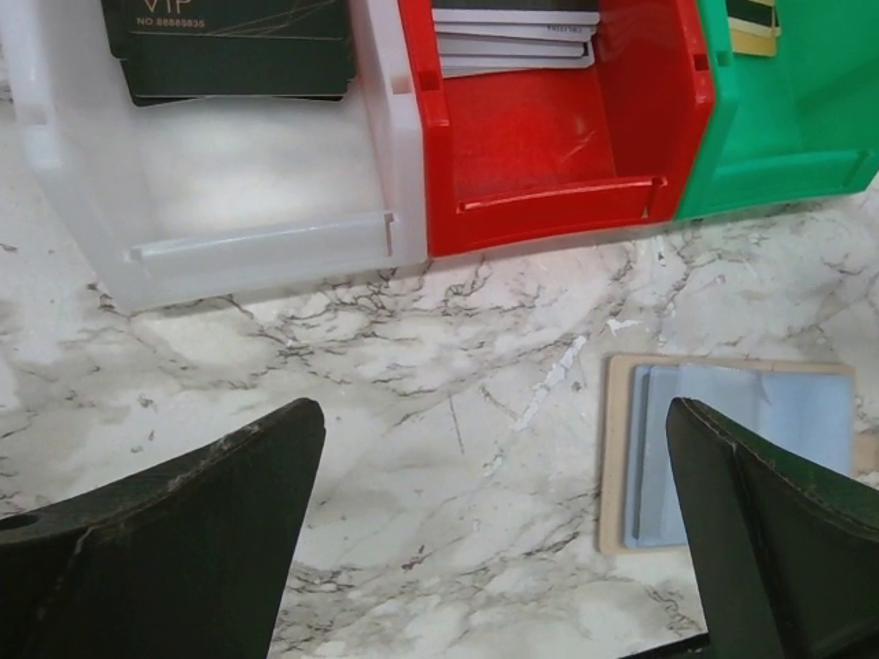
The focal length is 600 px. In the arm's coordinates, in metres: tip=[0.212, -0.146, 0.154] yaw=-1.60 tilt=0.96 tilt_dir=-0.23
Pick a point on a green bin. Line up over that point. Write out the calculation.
Green bin: at (817, 103)
Going straight down, the gripper lands at: (427, 392)
Error right in the picture ≈ 0.209 m
Error up in the picture ≈ 0.158 m
Picture right, in the arm's axes = (cos(yaw), sin(yaw)) = (cos(-1.60), sin(-1.60)) = (-0.029, -1.000)
Picture up, in the arm's axes = (-sin(yaw), cos(yaw)) = (1.000, -0.029)
Move = error right · picture right + error up · picture up = 0.209 · (-0.029, -1.000) + 0.158 · (1.000, -0.029) = (0.152, -0.214) m
Target = tip + move = (0.212, -0.146) + (0.152, -0.214) = (0.364, -0.360) m
Distance to move = √(0.152² + (-0.214)²) = 0.262 m
Lined up before the move (within 0.02 m)? 0.262 ≥ 0.02, so no
